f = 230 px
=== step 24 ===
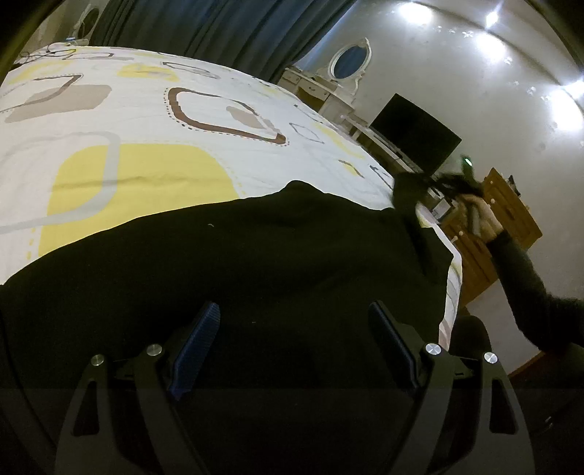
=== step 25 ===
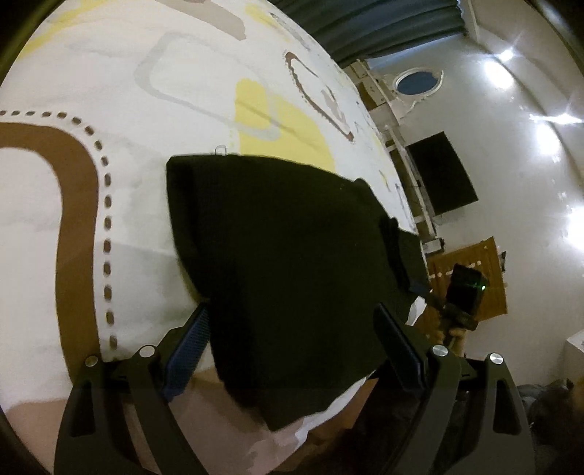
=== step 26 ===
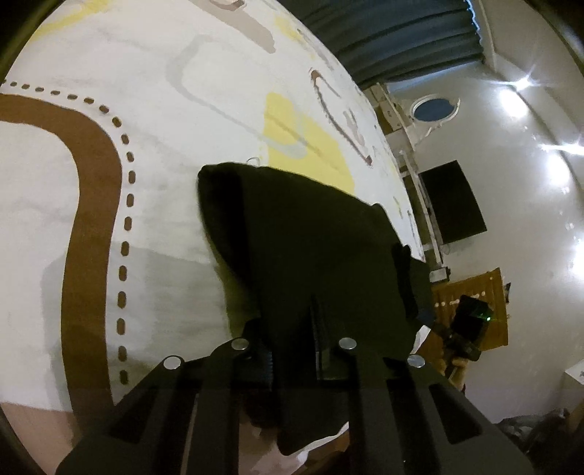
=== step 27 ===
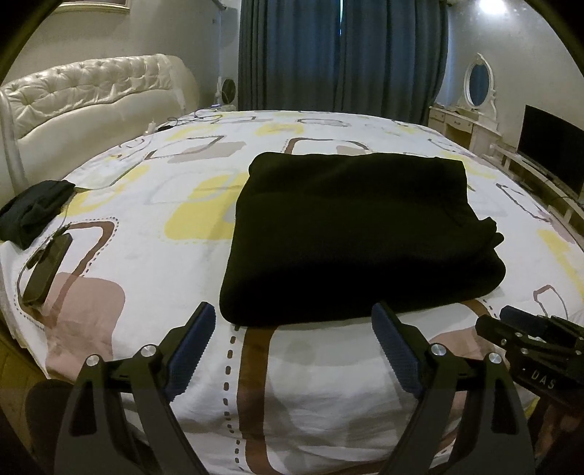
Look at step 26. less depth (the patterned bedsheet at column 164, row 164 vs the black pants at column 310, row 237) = The patterned bedsheet
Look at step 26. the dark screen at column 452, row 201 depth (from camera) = 185.3 centimeters
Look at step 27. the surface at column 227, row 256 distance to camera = 22.4 centimeters
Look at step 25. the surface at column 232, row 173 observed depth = 12.0 centimeters
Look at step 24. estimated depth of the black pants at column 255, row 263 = 15.6 centimeters
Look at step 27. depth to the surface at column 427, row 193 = 23.5 centimeters
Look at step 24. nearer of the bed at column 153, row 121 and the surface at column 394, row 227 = The bed at column 153, row 121
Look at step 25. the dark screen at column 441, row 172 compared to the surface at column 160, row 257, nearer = The surface at column 160, row 257
